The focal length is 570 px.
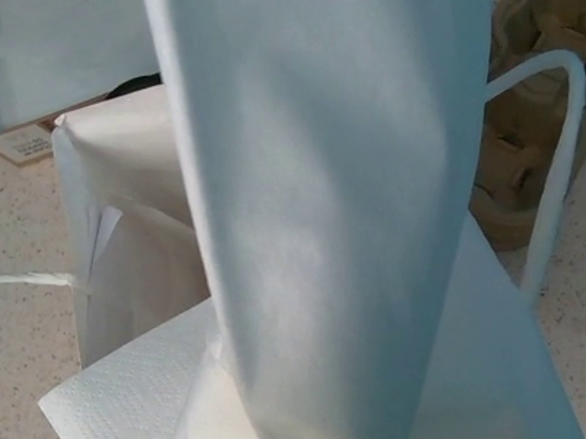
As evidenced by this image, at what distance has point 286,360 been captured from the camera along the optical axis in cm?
6.1

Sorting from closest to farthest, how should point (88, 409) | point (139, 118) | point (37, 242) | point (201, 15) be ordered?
point (201, 15)
point (88, 409)
point (139, 118)
point (37, 242)

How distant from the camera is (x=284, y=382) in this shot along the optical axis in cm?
6.2

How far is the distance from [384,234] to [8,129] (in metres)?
0.560

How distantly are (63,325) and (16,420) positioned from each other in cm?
8.5

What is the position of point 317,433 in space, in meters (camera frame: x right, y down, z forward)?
(0.003, 0.024, 0.062)

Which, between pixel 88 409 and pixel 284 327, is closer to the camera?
pixel 284 327

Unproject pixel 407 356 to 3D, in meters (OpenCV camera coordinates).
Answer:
(0.013, 0.016, 0.063)

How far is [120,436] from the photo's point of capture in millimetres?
185

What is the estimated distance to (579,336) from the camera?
1.305 feet

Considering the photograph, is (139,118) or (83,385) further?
(139,118)

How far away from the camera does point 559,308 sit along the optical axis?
16.08 inches

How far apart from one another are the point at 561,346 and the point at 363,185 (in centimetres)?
40.1

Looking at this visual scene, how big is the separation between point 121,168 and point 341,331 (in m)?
0.199

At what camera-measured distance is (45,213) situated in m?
0.544

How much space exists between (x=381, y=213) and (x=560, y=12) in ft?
1.447

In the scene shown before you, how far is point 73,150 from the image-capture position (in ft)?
0.761

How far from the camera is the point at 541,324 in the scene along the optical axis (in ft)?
1.337

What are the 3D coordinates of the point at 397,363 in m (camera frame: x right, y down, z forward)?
(0.012, 0.016, 0.062)

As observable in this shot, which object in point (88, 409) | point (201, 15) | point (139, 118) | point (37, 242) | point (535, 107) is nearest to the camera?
point (201, 15)

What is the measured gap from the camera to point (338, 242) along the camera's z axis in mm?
59

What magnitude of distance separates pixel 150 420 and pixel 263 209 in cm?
15.0

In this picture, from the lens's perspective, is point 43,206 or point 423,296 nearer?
point 423,296
